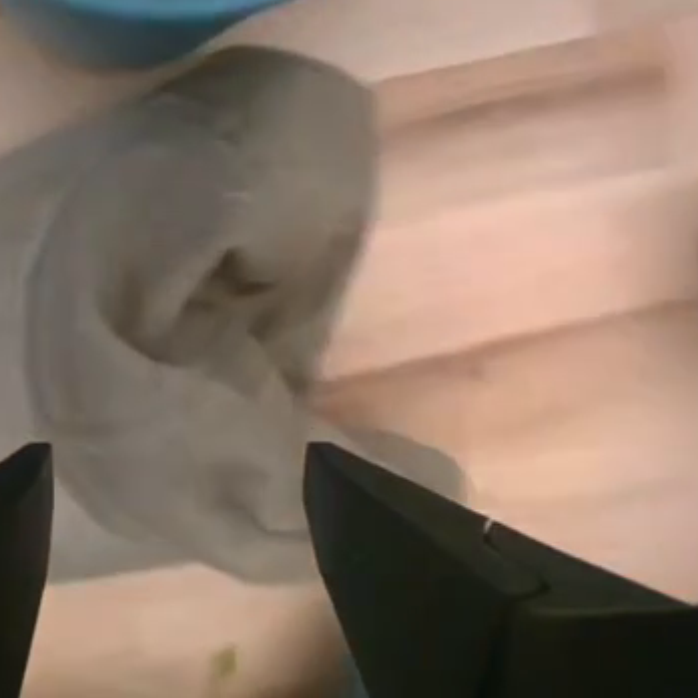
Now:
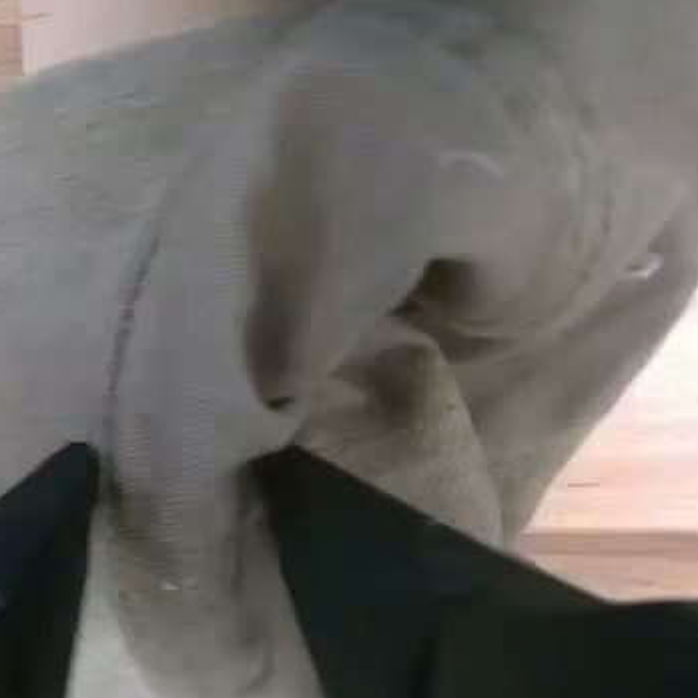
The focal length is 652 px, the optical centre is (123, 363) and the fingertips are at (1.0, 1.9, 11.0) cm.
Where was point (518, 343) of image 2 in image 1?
[282, 281]
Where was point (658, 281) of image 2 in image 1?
[353, 231]
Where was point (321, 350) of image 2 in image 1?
[163, 312]
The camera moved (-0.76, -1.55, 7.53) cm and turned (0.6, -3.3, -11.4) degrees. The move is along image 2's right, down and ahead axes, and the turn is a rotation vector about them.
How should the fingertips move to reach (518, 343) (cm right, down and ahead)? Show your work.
In image 1: (282, 281)
Lens distortion: small
With the camera's turn undone = (282, 281) rotated by (-0.6, 3.3, 11.4) degrees = (335, 324)
Shift in x = 335 − 518 = -183 px
Pixels from centre = 335 − 123 = 212 px
Depth = (focal length × move right − pixels from centre × move ahead) ÷ shift = (652 × (-0.76) − 212 × 7.53) ÷ (-183) = (-495.52 − 1596.36) ÷ (-183) = -2091.88 ÷ (-183) = 11.4 cm
Right of the camera = (x − centre x) × depth ÷ focal length = (518 − 123) × 11.4 ÷ 652 = 6.9 cm
Down from the camera = (y − centre y) × depth ÷ focal length = (343 − 363) × 11.4 ÷ 652 = -0.3 cm
Offset = (right, down, depth) − fingertips = (6.9, -0.3, 11.4) − (1.0, 1.9, 11.0) = (5.9, -2.2, 0.4) cm
Between the fingers? no
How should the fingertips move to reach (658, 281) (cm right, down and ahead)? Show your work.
In image 1: (353, 231)
Lens distortion: small
With the camera's turn undone = (353, 231) rotated by (-0.6, 3.3, 11.4) degrees = (417, 288)
Shift in x = 417 − 658 = -241 px
Pixels from centre = 417 − 123 = 294 px
Depth = (focal length × move right − pixels from centre × move ahead) ÷ shift = (652 × (-0.76) − 294 × 7.53) ÷ (-241) = (-495.52 − 2213.82) ÷ (-241) = -2709.34 ÷ (-241) = 11.2 cm
Right of the camera = (x − centre x) × depth ÷ focal length = (658 − 123) × 11.2 ÷ 652 = 9.2 cm
Down from the camera = (y − centre y) × depth ÷ focal length = (281 − 363) × 11.2 ÷ 652 = -1.4 cm
Offset = (right, down, depth) − fingertips = (9.2, -1.4, 11.2) − (1.0, 1.9, 11.0) = (8.2, -3.3, 0.2) cm
Between the fingers? no
